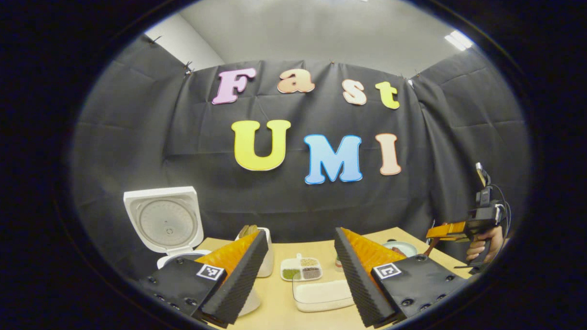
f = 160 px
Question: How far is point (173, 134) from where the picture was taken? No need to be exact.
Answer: Approximately 0.85 m

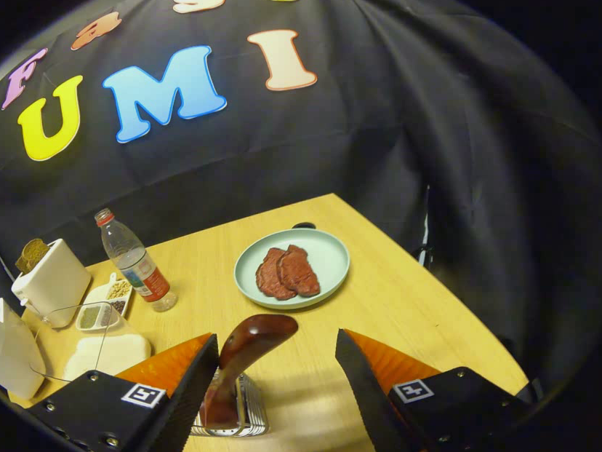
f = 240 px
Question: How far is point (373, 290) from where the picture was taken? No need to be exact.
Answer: Approximately 0.34 m

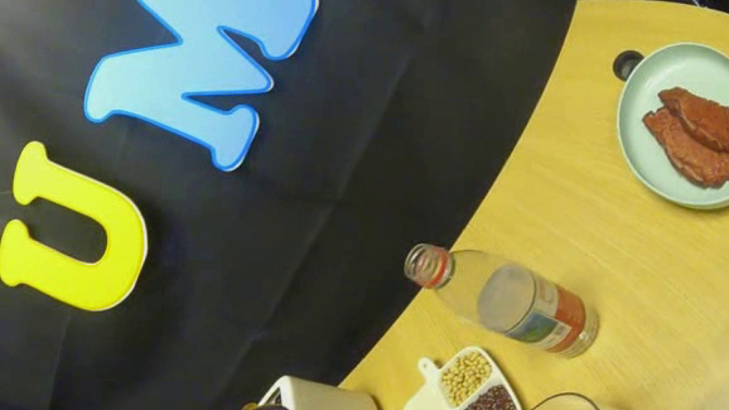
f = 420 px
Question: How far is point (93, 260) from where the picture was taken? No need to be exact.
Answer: Approximately 0.63 m

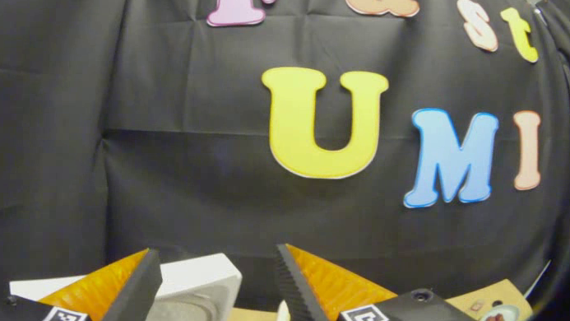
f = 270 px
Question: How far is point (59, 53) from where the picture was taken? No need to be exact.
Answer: Approximately 0.47 m

